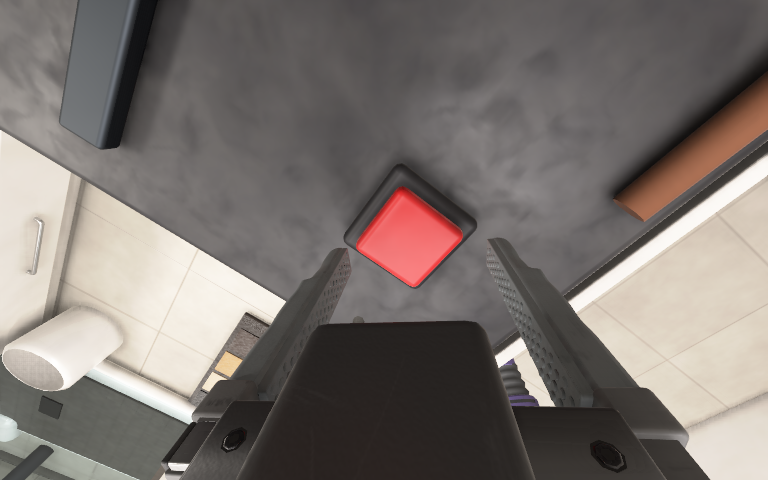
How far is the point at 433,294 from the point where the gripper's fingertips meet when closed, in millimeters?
77

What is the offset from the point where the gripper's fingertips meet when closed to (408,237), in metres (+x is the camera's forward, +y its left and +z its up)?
(0.014, 0.003, 0.011)

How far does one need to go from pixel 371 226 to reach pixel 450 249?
0.054m

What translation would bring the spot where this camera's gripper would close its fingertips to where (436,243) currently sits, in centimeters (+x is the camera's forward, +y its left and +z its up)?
(1.4, -1.5, 0.7)

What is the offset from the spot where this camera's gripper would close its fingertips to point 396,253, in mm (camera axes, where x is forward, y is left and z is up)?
(19, 11, 0)

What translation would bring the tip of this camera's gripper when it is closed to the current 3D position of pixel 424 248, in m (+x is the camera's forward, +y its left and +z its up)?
(0.016, -0.008, 0.004)

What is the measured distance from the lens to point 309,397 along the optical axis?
3.7cm

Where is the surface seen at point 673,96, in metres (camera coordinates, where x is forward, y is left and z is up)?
(0.160, -0.166, 0.082)

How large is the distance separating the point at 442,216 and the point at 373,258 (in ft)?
0.176

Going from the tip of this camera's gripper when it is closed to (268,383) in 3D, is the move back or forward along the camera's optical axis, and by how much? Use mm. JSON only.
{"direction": "back", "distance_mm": 86}

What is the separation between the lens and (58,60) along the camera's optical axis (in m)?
0.180

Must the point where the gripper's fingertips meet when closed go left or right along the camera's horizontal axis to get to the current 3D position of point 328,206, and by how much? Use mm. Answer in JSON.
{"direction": "left", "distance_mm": 60}

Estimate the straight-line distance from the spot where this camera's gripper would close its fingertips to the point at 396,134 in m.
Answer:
0.080

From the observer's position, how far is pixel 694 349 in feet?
4.481

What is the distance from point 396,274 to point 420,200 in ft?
0.179

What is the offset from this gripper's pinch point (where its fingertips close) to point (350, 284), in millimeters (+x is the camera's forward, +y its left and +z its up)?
(67, 47, -28)

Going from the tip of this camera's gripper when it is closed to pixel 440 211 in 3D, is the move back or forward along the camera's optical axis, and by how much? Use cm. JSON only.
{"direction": "forward", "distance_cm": 1.9}

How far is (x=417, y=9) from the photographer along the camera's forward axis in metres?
0.154

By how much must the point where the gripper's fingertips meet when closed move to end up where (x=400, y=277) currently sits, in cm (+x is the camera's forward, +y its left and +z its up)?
(2.8, 0.8, -1.7)

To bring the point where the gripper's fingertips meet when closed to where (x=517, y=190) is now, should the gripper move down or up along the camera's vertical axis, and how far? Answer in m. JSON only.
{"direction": "up", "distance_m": 0.043}
